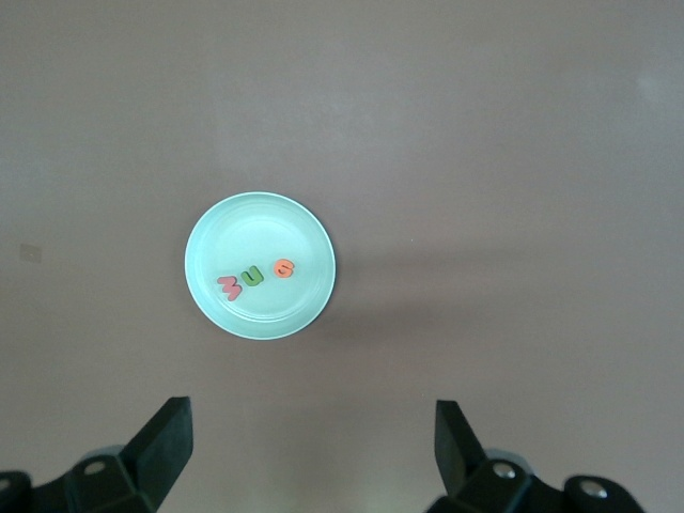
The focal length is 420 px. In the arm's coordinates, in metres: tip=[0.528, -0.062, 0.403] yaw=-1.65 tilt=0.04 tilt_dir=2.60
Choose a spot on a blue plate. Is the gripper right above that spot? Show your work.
Blue plate: at (260, 255)
Where the gripper would land: (339, 255)
Gap right in the picture ≈ -0.107 m
Gap up in the picture ≈ 0.002 m
Picture right, in the arm's axes = (cos(yaw), sin(yaw)) = (cos(-1.65), sin(-1.65)) = (-0.079, -0.997)
Picture up, in the arm's axes = (-sin(yaw), cos(yaw)) = (0.997, -0.079)
Move = gap right * picture right + gap up * picture up = -0.107 * (-0.079, -0.997) + 0.002 * (0.997, -0.079) = (0.010, 0.107) m
New position = tip + move = (0.528, -0.062) + (0.010, 0.107) = (0.538, 0.045) m
Distance to move = sqrt(0.010^2 + 0.107^2) = 0.107 m
Lined up (within 0.02 m)? 0.107 >= 0.02, so no
